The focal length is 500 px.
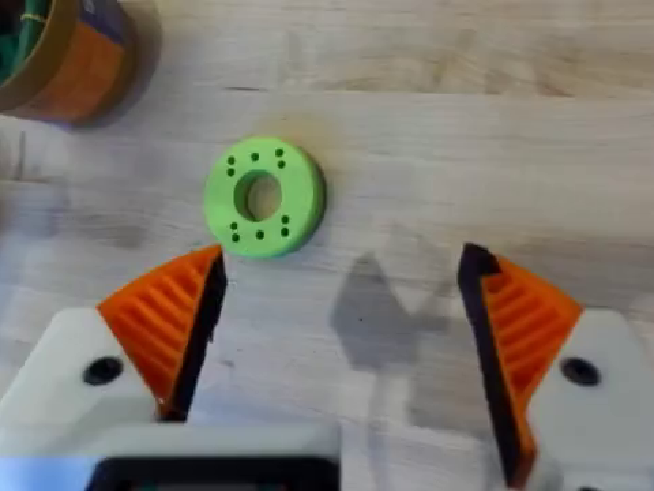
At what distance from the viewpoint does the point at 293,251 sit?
0.36 m

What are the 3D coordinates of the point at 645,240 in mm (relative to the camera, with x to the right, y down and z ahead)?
(194, -3, 302)

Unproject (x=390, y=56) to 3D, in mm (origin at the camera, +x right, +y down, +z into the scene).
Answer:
(45, -136, 356)

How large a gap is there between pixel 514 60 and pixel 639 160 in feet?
0.33

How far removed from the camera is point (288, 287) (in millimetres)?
366

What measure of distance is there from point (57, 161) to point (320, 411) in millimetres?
311

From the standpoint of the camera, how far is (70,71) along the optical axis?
35.4 centimetres

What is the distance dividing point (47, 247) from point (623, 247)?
0.44m

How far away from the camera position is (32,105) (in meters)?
0.36

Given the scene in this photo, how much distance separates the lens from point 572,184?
0.32 m

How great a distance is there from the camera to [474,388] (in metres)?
0.32

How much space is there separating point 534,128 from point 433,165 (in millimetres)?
68

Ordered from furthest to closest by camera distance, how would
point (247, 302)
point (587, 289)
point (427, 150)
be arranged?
1. point (247, 302)
2. point (427, 150)
3. point (587, 289)

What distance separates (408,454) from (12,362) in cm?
34.4

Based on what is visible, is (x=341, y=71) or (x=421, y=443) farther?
(x=341, y=71)

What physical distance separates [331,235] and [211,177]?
3.90 inches

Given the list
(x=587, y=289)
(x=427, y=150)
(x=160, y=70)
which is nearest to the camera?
(x=587, y=289)

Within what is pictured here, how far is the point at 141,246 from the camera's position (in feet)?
1.33

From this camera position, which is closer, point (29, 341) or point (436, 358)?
point (436, 358)

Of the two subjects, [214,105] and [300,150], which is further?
[214,105]

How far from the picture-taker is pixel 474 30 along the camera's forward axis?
34.0 cm

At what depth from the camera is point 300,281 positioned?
0.36 meters

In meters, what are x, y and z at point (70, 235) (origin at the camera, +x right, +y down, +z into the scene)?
(-0.219, -0.009, 0.426)
